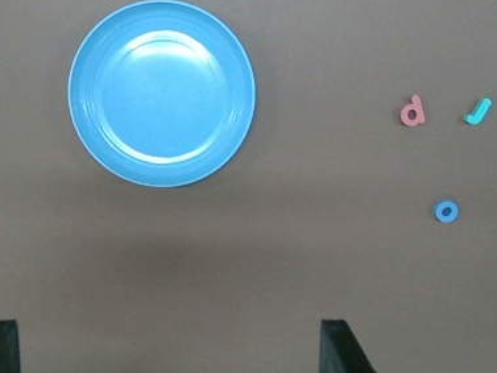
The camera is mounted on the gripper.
Input: What's the approach distance from the fingertips to the blue plate at (162, 79)?
Output: around 15.7 inches
Input: In the camera's picture, would you move the gripper up or down to point at the blue plate at (162, 79)?
Output: up
Input: How far must I translate sideways so my jaws align with the blue plate at (162, 79)?
Output: 1.3 inches to the left
